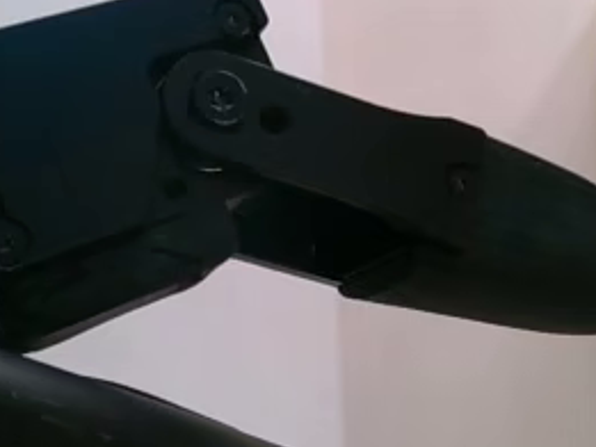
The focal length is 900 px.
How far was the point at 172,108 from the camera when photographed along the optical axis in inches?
3.45

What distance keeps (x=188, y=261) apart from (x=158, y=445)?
22 mm

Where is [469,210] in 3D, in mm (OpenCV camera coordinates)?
(18, -1, 96)

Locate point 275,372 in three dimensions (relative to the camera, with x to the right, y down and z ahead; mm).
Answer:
(-13, 88, 524)

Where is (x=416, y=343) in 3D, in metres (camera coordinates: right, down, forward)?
(0.086, 0.087, 0.654)

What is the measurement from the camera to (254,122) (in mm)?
90

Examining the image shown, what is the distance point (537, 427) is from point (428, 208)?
1.783 feet

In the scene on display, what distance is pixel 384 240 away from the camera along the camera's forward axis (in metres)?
0.097

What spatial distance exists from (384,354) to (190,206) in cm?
58.5

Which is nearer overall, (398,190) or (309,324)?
(398,190)

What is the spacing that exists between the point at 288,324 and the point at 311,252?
1.513 ft

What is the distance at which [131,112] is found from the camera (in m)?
0.088

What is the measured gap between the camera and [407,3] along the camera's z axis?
83.0 cm

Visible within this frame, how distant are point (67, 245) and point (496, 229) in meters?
0.045

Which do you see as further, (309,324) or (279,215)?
(309,324)

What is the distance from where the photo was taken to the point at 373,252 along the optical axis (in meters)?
0.099

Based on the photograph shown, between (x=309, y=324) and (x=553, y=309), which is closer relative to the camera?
(x=553, y=309)

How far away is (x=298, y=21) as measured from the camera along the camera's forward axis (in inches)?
26.17

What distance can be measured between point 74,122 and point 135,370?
1.040 ft

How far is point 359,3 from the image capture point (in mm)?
857

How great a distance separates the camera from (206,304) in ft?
1.519
